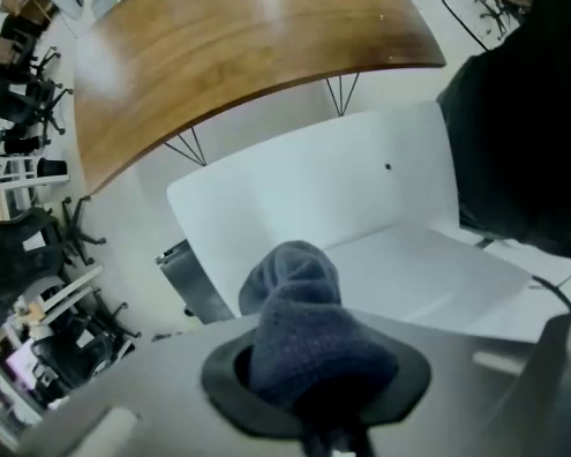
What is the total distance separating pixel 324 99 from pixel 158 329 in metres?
2.33

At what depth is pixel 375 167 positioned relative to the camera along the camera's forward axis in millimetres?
301

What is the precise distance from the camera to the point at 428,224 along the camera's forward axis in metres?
0.34

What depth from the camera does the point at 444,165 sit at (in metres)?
0.29

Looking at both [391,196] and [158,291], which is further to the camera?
[158,291]

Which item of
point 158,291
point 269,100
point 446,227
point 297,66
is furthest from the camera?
point 158,291

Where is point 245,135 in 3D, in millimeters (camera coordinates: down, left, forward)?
(-588, 265, 1012)

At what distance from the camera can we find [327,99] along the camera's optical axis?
0.94m

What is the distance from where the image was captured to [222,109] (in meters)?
0.30

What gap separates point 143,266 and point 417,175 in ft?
5.48

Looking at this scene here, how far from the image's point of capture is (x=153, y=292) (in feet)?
3.98

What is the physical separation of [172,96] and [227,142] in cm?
81.6

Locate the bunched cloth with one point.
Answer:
[303,312]

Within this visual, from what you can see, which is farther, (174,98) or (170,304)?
(170,304)

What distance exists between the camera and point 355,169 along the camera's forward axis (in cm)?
30.4

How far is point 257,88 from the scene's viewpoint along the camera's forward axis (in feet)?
0.91

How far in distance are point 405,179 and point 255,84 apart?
0.36 m

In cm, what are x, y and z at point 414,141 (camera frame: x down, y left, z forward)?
(-18.1, -26.5, 27.8)
